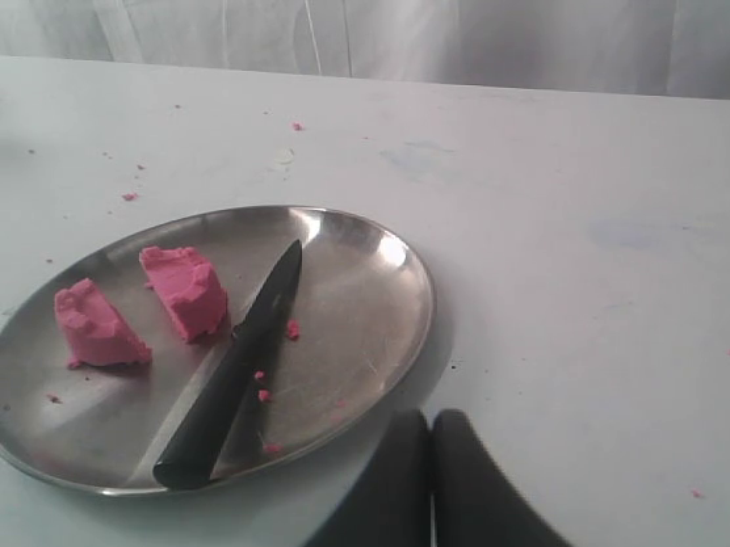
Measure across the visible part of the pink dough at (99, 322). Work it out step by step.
Actual span ≈ 5.7 cm
Endpoints: (87, 278), (111, 364)
Span in the image = sqrt((111 - 87)^2 + (364 - 278)^2) = 89 px
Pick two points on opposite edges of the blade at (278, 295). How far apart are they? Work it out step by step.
Actual span ≈ 2.1 cm
Endpoints: (263, 285), (291, 303)
Span in the image = sqrt((291 - 263)^2 + (303 - 285)^2) = 33 px
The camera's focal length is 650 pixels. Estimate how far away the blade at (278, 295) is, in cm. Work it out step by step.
Distance = focal length * actual span / span in the image = 650 * 2.1 / 33 = 41.4 cm
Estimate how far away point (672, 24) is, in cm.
70.1
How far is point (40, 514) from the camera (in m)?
0.311
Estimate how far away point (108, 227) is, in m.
0.543
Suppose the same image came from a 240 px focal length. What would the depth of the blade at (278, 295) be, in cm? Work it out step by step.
Distance = focal length * actual span / span in the image = 240 * 2.1 / 33 = 15.3 cm
